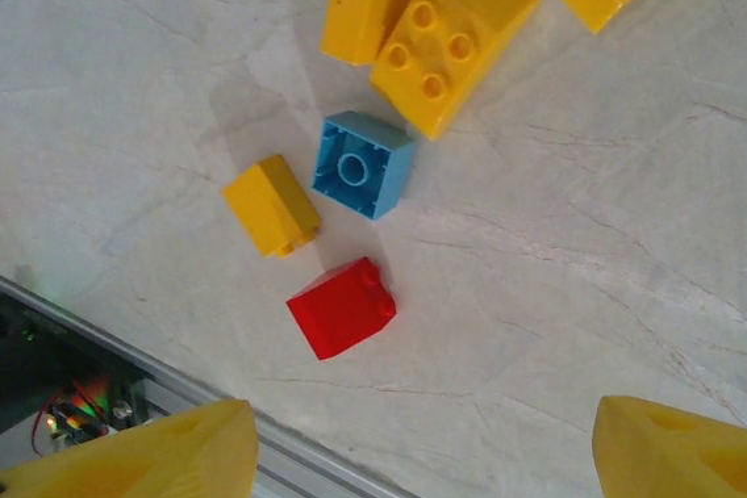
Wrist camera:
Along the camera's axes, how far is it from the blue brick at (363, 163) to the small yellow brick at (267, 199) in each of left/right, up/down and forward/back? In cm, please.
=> left 4.7 cm, down 1.2 cm and forward 3.5 cm
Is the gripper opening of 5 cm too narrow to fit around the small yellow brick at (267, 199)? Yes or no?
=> no
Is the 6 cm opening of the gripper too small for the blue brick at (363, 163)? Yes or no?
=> no
